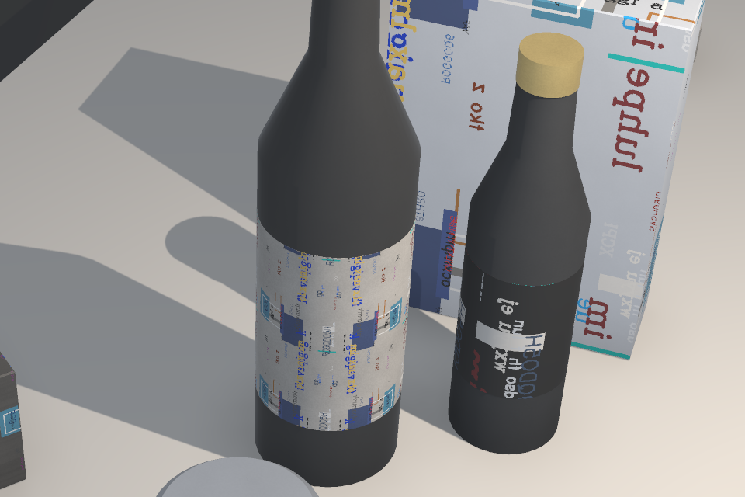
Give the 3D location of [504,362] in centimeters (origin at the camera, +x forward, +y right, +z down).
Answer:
(86.2, 6.7, 5.8)

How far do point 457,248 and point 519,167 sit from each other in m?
0.156

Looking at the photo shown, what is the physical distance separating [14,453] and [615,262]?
1.097ft

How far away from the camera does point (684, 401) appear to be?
94.1 centimetres

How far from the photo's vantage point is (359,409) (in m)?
0.847

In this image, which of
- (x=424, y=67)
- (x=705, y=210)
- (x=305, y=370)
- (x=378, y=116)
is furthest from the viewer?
(x=705, y=210)

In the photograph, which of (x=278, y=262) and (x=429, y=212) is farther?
(x=429, y=212)

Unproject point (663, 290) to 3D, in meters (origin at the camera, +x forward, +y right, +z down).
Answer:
(1.017, 0.174, 0.025)

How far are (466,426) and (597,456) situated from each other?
0.233 ft

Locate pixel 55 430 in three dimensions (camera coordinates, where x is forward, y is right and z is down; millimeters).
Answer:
(898, -167, 96)

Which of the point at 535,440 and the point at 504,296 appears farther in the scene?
the point at 535,440

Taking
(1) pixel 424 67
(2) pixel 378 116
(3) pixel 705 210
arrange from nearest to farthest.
1. (2) pixel 378 116
2. (1) pixel 424 67
3. (3) pixel 705 210

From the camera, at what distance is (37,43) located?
1539 millimetres

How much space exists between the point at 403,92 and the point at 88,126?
0.298 metres

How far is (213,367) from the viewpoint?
94.3cm

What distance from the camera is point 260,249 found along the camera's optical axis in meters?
0.812

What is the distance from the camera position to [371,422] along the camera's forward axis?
85.7cm

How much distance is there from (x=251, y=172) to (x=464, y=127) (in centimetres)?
22.4

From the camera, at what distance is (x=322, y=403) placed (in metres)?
0.840

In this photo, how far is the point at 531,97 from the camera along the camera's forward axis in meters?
0.785

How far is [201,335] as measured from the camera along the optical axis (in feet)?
3.165

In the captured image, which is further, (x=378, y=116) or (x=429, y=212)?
(x=429, y=212)

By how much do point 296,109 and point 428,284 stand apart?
0.794ft
